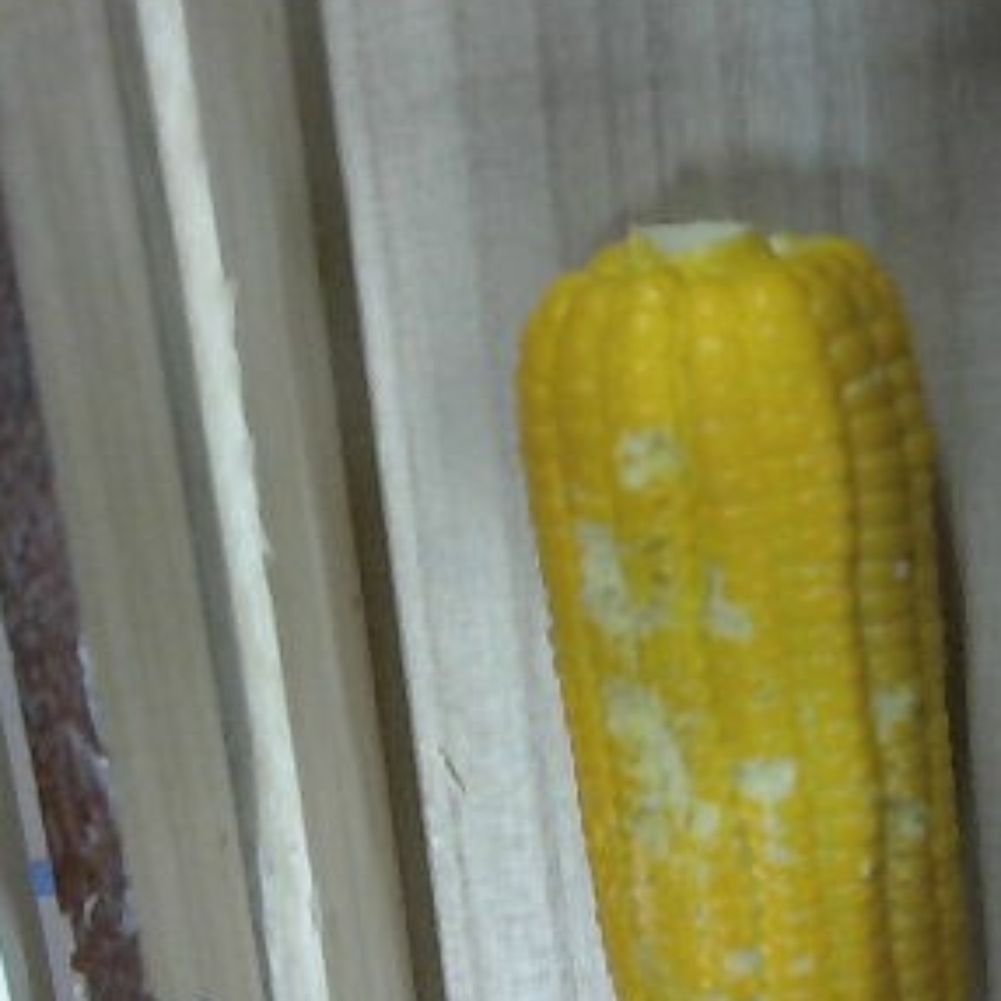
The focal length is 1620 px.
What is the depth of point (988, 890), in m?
0.247
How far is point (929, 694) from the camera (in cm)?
20.9
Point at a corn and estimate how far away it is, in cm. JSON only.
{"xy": [729, 453], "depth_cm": 18.8}
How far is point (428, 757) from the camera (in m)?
0.252
